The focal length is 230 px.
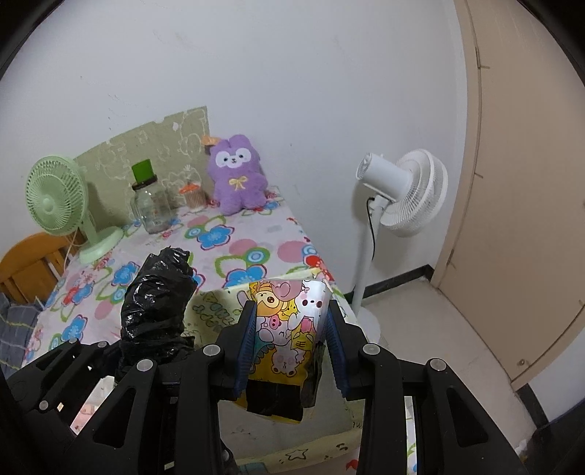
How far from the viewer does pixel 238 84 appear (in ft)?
1.577

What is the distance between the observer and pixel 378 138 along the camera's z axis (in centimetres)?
67.3

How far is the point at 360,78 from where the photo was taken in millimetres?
535

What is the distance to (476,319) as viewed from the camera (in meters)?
0.849

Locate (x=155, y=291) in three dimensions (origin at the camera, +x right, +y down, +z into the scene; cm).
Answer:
(-7.7, 2.3, 11.0)

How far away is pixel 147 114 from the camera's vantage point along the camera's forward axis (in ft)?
1.466

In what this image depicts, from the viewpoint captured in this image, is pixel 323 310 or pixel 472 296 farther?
pixel 472 296

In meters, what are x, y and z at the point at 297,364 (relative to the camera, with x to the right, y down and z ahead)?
(0.003, 0.053, 0.095)

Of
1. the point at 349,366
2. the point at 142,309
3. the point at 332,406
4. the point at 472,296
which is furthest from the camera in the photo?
the point at 472,296

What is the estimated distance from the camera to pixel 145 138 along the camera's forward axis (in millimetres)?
484

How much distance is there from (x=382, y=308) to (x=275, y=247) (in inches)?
36.98

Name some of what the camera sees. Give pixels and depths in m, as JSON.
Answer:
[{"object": "colourful cartoon-print pouch", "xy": [289, 329], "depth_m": 0.103}]

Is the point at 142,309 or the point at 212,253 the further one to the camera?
the point at 212,253

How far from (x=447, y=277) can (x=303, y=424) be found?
4.094ft

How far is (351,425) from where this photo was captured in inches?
5.87

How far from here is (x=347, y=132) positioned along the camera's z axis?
0.638 m

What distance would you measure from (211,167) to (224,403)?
0.521 metres

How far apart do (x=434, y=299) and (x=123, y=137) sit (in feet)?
5.237
